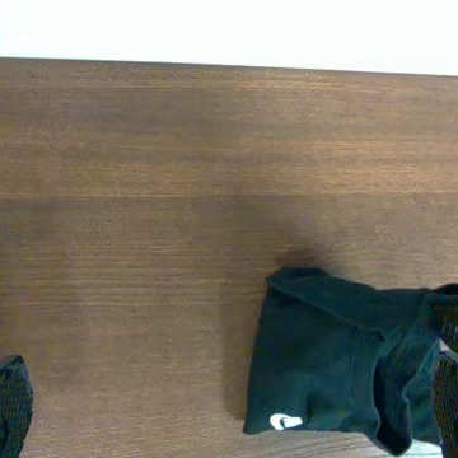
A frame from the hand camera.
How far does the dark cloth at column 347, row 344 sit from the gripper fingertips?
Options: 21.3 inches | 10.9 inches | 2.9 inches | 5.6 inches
10.9 inches
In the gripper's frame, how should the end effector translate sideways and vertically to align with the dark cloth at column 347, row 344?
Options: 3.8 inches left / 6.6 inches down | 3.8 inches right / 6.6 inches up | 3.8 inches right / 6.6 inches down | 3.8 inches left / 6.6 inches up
3.8 inches right / 6.6 inches down
